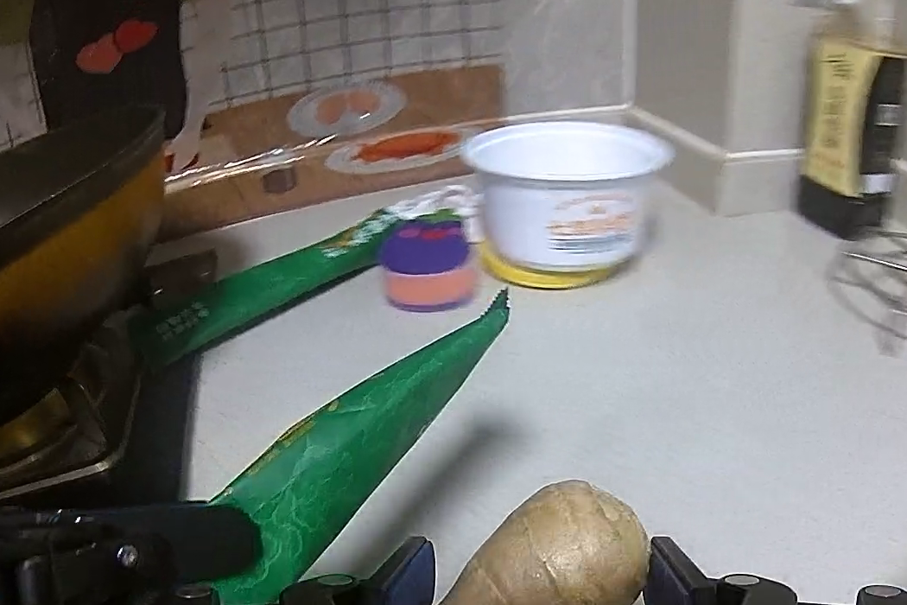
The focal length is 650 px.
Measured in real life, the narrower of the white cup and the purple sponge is the purple sponge.
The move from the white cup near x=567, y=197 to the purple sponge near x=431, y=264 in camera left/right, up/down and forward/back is 0.09 metres to the left, 0.03 metres down and 0.04 metres forward.
